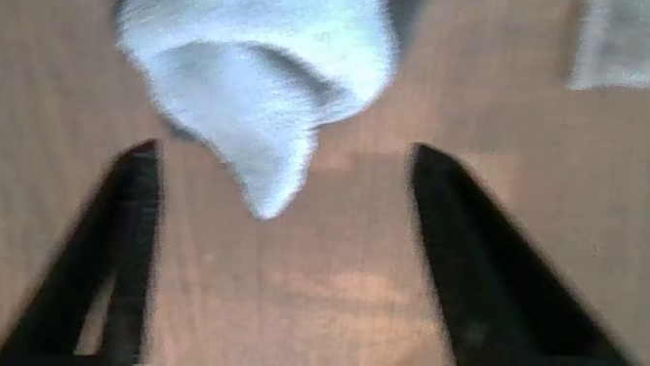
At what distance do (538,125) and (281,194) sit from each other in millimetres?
149

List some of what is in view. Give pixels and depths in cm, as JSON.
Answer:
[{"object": "cloth", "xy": [262, 31], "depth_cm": 22.5}]

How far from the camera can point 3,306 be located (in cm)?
37.6

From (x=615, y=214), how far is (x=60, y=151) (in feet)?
1.020

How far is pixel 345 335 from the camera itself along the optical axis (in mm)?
420

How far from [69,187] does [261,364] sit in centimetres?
17.9

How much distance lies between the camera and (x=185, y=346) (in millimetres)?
412

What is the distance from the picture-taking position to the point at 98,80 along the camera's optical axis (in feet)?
1.008

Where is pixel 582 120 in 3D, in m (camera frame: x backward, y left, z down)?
(-0.350, -0.129, -0.032)

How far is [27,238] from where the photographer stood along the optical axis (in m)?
0.352

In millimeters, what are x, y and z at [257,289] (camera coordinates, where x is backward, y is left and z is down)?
(-392, 44, 66)

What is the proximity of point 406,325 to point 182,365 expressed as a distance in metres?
0.151

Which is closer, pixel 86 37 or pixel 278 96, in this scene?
pixel 278 96

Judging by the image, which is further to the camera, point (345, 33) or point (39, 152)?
point (39, 152)

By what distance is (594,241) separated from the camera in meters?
0.397

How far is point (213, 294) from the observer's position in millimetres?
391

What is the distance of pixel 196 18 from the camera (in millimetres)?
225

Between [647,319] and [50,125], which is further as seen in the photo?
[647,319]
